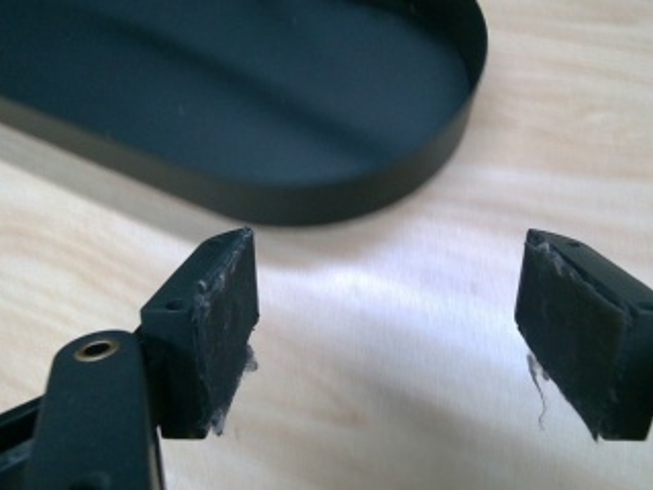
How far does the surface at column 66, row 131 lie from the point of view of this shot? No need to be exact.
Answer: 17 centimetres
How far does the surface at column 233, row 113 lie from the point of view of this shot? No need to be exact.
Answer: 20 centimetres
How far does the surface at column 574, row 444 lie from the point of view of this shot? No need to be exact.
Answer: 13 centimetres
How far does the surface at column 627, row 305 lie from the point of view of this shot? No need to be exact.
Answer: 7 centimetres
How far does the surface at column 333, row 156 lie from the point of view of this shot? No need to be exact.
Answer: 18 centimetres
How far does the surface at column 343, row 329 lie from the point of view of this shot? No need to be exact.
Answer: 15 centimetres
